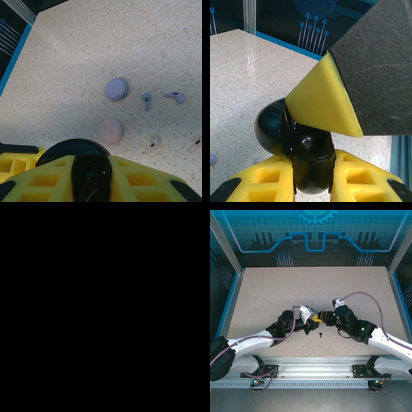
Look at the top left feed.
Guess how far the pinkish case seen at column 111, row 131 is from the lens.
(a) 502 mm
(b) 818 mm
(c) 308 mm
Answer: c
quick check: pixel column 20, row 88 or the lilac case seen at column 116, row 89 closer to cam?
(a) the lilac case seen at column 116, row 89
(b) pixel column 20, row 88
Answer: a
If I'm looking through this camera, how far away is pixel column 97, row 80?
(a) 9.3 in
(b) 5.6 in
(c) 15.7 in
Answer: c
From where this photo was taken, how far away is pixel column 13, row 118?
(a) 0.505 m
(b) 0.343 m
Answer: a
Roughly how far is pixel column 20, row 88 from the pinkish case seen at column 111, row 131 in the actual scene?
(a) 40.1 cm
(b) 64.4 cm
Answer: a
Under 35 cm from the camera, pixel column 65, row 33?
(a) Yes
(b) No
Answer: b
